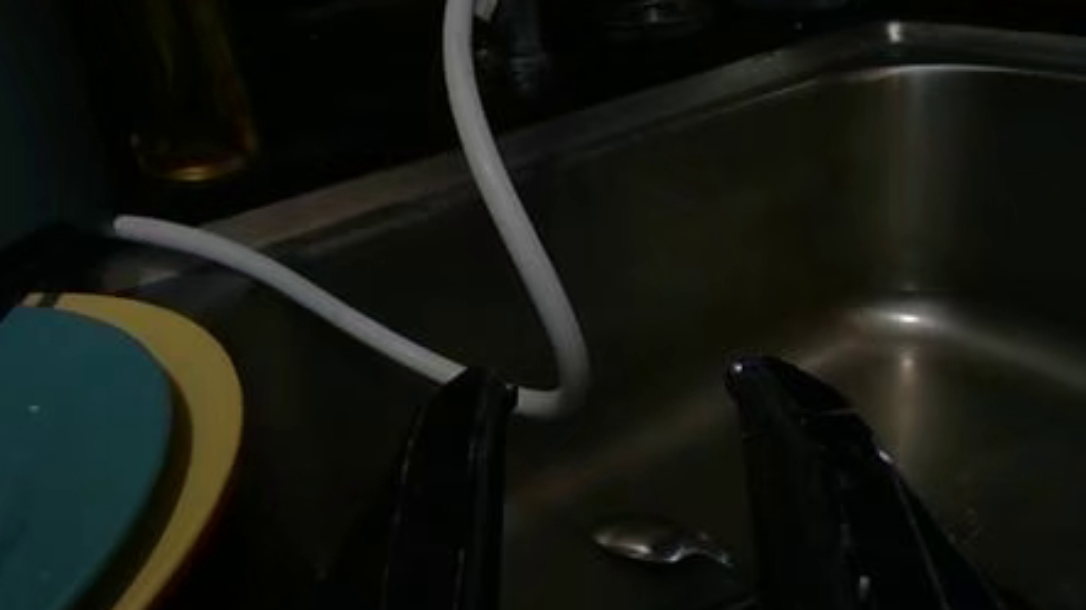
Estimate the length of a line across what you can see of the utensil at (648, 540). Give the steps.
True size ≈ 7.1 cm
Edge pixels: (593, 534), (722, 548)
Size in the image = sqrt((722 - 593)^2 + (548 - 534)^2) = 130 px
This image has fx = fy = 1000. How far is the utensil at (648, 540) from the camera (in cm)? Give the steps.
Depth = focal length * true size / size in the image = 1000 * 7.1 / 130 = 54.6 cm
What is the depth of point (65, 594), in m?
0.16
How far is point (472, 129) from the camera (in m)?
0.34
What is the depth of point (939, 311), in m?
0.65
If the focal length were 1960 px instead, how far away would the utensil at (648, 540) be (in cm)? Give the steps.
Depth = focal length * true size / size in the image = 1960 * 7.1 / 130 = 107.0 cm
